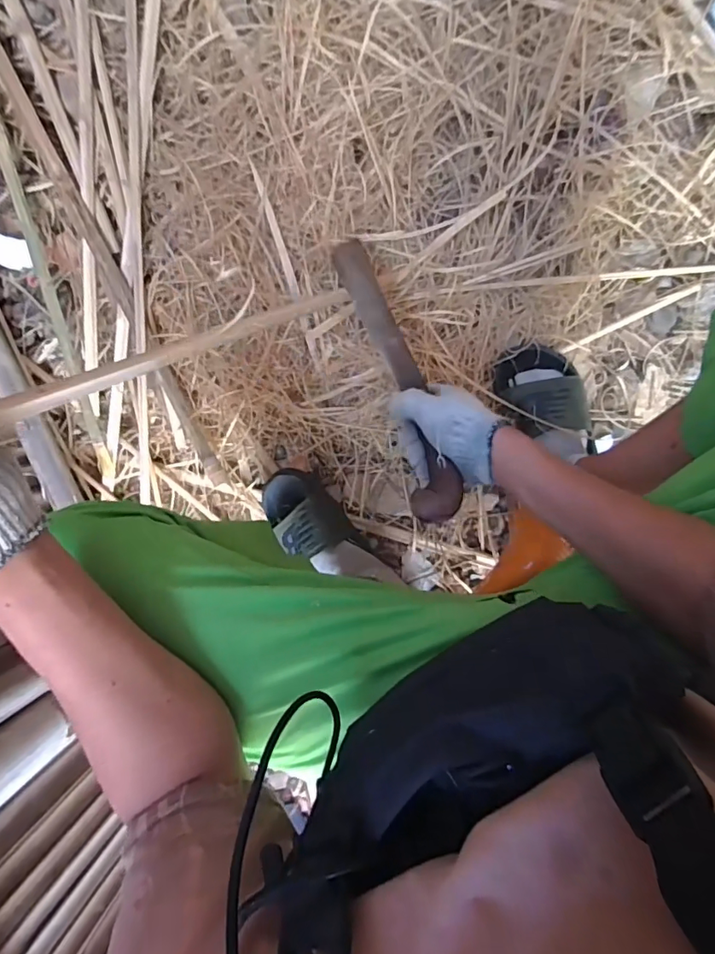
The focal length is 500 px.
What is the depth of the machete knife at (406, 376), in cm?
58.3
